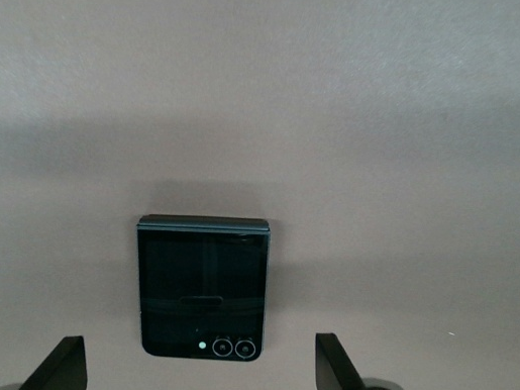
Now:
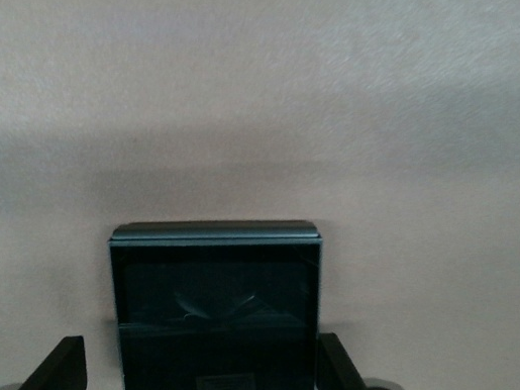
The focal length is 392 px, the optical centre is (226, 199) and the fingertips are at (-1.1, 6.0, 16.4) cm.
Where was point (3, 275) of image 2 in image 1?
[45, 233]
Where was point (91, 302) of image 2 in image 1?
[115, 254]
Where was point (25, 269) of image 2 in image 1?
[63, 228]
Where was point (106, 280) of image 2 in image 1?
[128, 244]
